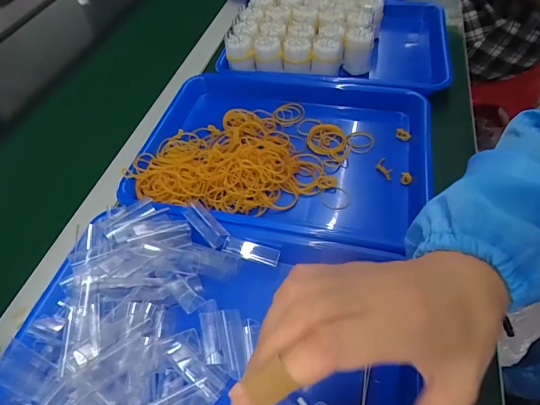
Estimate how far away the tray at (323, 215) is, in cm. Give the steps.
Edges: (151, 135), (432, 188)
Physical span ≈ 36.2 cm
Span in the image = √((432 - 151)² + (188 - 135)²) = 286 px
Focal length ≈ 380 px
Distance from the camera = focal length × physical span / span in the image = 380 × 36.2 / 286 = 48.1 cm
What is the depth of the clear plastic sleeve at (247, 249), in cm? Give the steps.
Edges: (224, 244), (278, 259)
Physical span ≈ 5.4 cm
Span in the image = √((278 - 224)² + (259 - 244)²) = 56 px
Distance from the camera = focal length × physical span / span in the image = 380 × 5.4 / 56 = 36.6 cm
